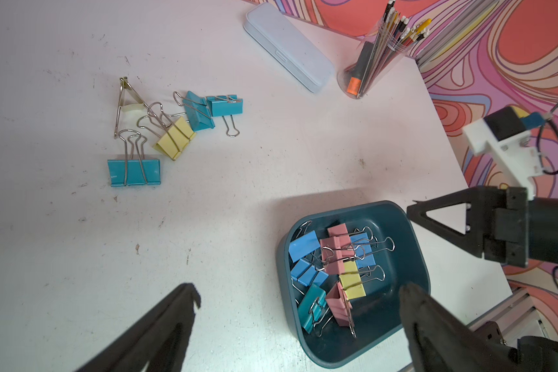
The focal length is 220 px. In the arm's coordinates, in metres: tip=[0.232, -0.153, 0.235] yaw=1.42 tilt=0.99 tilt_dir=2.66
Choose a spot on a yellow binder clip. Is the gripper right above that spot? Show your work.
Yellow binder clip: pixel (172, 142)
Spot straight below the gripper: (219, 289)
Error right in the picture ≈ -0.090 m
Error up in the picture ≈ 0.170 m
Picture right, in the arm's axes = (cos(yaw), sin(yaw)) = (cos(1.42), sin(1.42)) = (0.150, 0.989)
Picture up, in the arm's axes = (-sin(yaw), cos(yaw)) = (-0.989, 0.150)
Move = error right × picture right + error up × picture up = -0.090 × (0.150, 0.989) + 0.170 × (-0.989, 0.150) = (-0.182, -0.064) m
Goal = tip + move = (0.232, -0.153) + (-0.182, -0.064) = (0.050, -0.217) m
Distance to move = √((-0.182)² + (-0.064)²) = 0.193 m
Lined up (within 0.02 m)? 0.193 ≥ 0.02, so no
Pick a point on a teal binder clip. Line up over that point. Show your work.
Teal binder clip: pixel (129, 172)
Spot straight below the gripper: (219, 289)
Error right in the picture ≈ -0.126 m
Error up in the picture ≈ 0.121 m
Picture right, in the arm's axes = (cos(yaw), sin(yaw)) = (cos(1.42), sin(1.42)) = (0.150, 0.989)
Picture up, in the arm's axes = (-sin(yaw), cos(yaw)) = (-0.989, 0.150)
Move = error right × picture right + error up × picture up = -0.126 × (0.150, 0.989) + 0.121 × (-0.989, 0.150) = (-0.139, -0.106) m
Goal = tip + move = (0.232, -0.153) + (-0.139, -0.106) = (0.093, -0.259) m
Distance to move = √((-0.139)² + (-0.106)²) = 0.175 m
Lined up before moving (within 0.02 m)? 0.175 ≥ 0.02, so no
